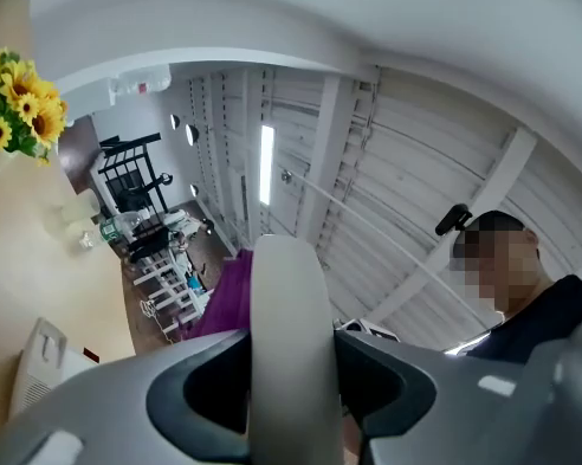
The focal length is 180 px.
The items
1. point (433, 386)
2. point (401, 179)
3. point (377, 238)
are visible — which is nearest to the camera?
point (433, 386)

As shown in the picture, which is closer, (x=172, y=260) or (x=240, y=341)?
(x=240, y=341)

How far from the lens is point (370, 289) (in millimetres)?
2519

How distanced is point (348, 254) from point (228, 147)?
398.7cm

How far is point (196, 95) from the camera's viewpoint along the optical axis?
13.800 ft

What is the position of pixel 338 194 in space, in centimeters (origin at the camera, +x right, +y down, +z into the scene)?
(66.2, -53.1, 242.2)

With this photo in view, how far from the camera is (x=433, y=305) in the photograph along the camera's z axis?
1726 mm

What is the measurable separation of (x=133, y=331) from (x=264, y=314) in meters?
2.595

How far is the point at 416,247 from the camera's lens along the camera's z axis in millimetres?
1770

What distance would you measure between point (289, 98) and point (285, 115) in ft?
0.878

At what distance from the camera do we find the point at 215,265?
5184 millimetres

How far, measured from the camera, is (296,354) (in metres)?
0.075

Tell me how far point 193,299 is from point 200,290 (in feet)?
1.580

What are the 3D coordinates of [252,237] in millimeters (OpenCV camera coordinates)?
(-1047, 121, 4795)

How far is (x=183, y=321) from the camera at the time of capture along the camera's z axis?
2.554 m

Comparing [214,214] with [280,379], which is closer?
[280,379]

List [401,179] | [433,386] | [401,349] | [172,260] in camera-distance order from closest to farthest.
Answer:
[433,386], [401,349], [401,179], [172,260]

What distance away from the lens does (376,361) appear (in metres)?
0.057

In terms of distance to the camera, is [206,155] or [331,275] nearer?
[331,275]

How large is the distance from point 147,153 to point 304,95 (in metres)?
2.689

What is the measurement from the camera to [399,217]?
6.068 feet

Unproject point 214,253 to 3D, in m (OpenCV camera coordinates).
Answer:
(-2.363, 0.638, 5.236)

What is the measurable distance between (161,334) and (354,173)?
12.168 ft
